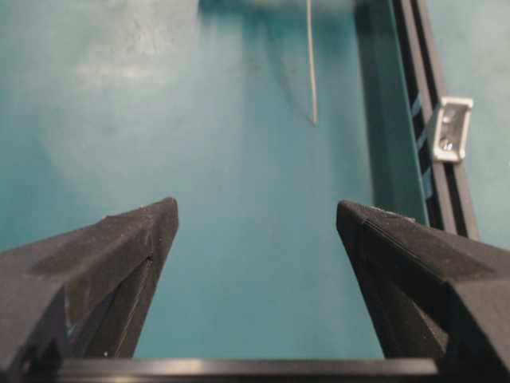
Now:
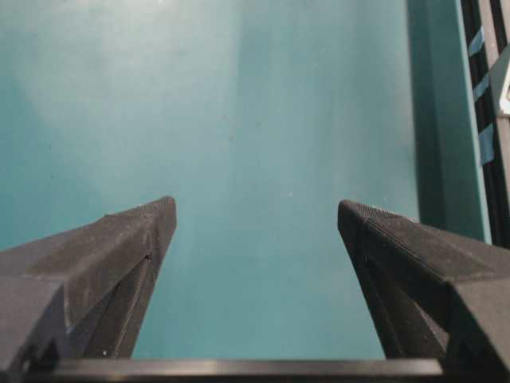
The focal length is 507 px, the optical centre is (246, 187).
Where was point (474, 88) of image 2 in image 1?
[417, 141]
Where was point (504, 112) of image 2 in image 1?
[438, 157]
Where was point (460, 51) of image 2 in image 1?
[406, 116]
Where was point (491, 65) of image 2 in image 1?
[427, 122]
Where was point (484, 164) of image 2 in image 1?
[426, 199]
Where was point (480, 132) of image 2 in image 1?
[423, 174]
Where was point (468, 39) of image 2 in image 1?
[410, 105]
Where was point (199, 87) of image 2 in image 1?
[193, 147]
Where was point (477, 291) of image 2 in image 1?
on the gripper
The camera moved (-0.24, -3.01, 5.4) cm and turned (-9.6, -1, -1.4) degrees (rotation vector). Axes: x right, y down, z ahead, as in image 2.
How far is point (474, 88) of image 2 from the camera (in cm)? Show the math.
Same point in image 1: (417, 141)
Lens distortion: small
Without the rotation = (417, 141) rotated by (9.6, 1, 1.4) degrees = (434, 57)
Shift in x = 434 − 474 = -40 px
Pixels from centre = 434 − 246 = 188 px
Depth = (focal length × move right − pixels from centre × move ahead) ÷ shift = (507 × (-0.24) − 188 × 5.4) ÷ (-40) = (-121.68 − 1015.2) ÷ (-40) = -1136.88 ÷ (-40) = 28.4 cm
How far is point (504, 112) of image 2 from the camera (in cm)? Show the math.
Same point in image 1: (438, 157)
Lens distortion: small
Without the rotation = (438, 157) rotated by (9.6, 1, 1.4) degrees = (455, 75)
Shift in x = 455 − 504 = -49 px
Pixels from centre = 455 − 246 = 209 px
Depth = (focal length × move right − pixels from centre × move ahead) ÷ shift = (507 × (-0.24) − 209 × 5.4) ÷ (-49) = (-121.68 − 1128.6) ÷ (-49) = -1250.28 ÷ (-49) = 25.5 cm
